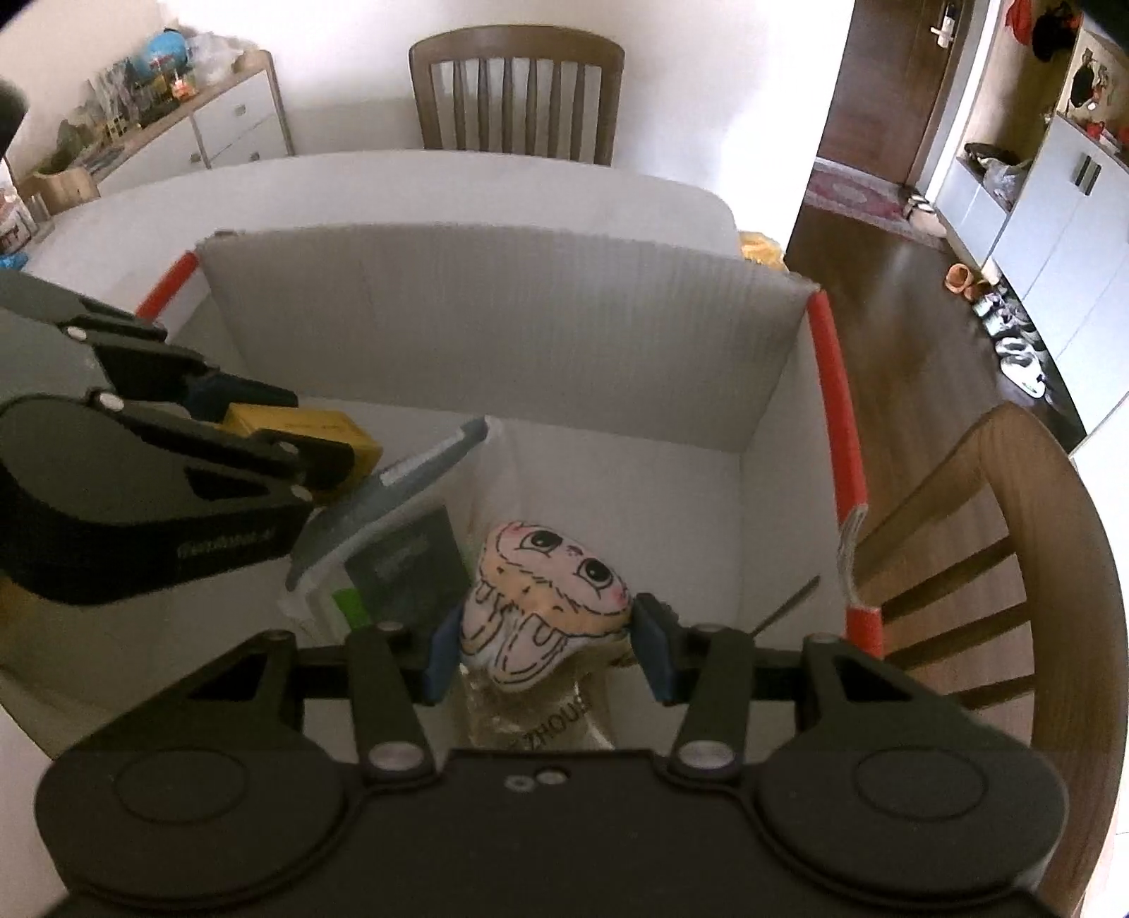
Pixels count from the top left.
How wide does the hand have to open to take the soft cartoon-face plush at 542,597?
Probably around 43 millimeters.
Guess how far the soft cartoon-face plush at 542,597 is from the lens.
It's about 130 millimeters away.
